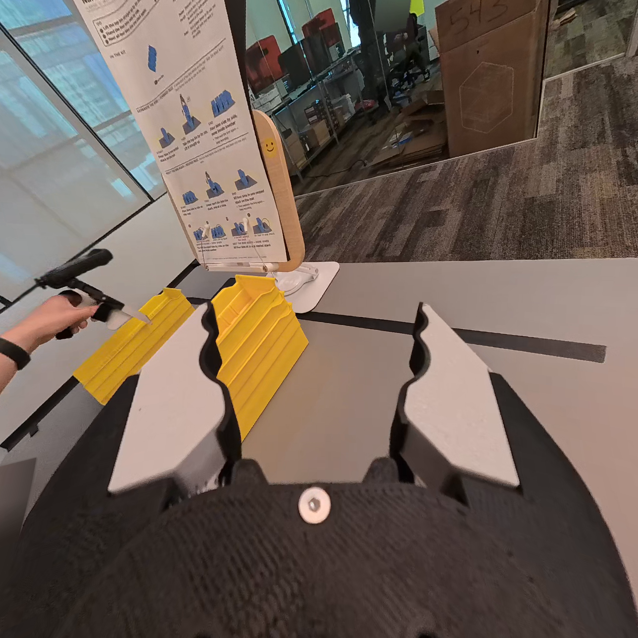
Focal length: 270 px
depth from camera for the point at [542, 177]
Answer in meters. 1.67
Taking the tabletop at [517, 293] as the reference, how far behind it is the point at [357, 135] in depth, in meters? 3.81
For the single bin at [138, 342] and the point at [71, 233], whose distance to the camera is larger? point at [71, 233]
